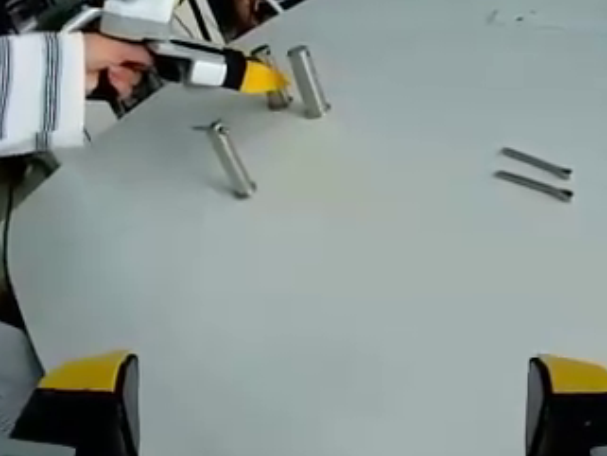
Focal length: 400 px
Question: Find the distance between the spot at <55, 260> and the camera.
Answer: ~32.9 cm

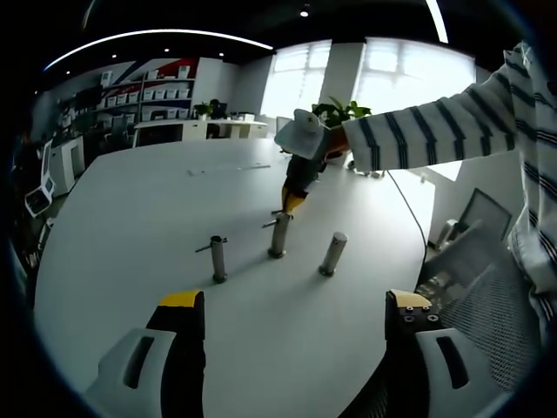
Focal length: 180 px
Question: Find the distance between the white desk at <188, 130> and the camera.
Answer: ~226.0 cm

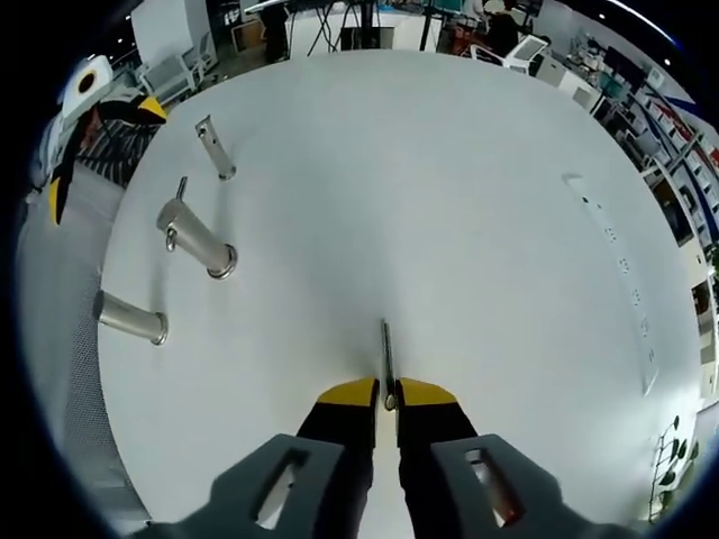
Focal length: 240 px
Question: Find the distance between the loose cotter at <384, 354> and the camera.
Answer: ~12.9 cm

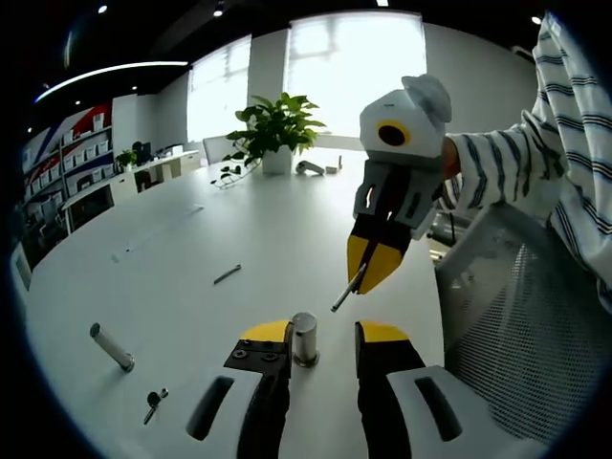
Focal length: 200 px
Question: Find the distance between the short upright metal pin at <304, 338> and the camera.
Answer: ~14.0 cm

